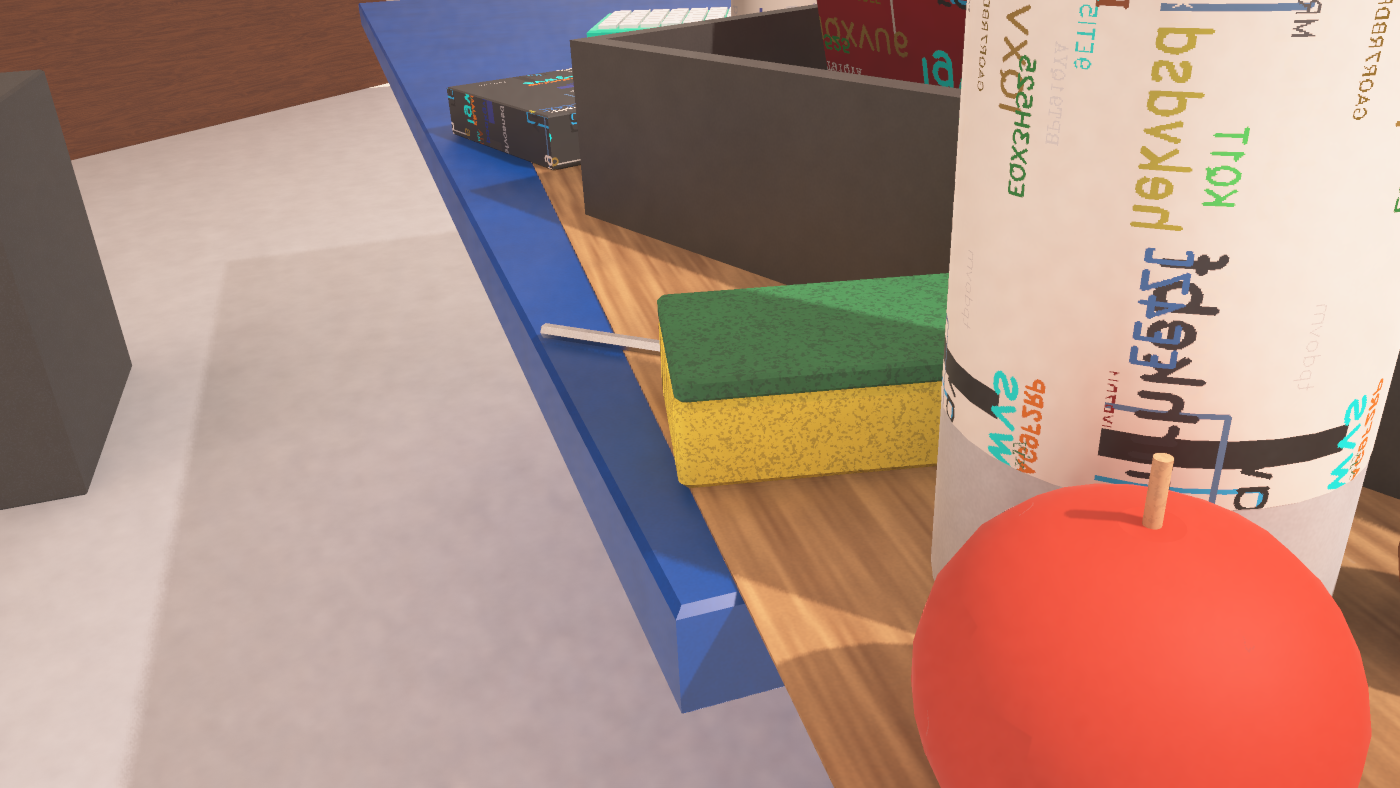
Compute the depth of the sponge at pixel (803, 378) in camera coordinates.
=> 25.0 centimetres, roughly.
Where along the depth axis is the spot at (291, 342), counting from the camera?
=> 201.2 centimetres from the camera.
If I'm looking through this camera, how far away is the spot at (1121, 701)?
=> It's 12.7 centimetres away.
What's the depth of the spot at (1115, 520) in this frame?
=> I'd estimate 14.3 centimetres.
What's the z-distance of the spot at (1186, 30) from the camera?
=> 14.3 centimetres.
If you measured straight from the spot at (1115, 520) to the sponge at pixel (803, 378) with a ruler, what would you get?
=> Just about 11.3 centimetres.
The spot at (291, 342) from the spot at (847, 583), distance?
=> That's roughly 196.4 centimetres.
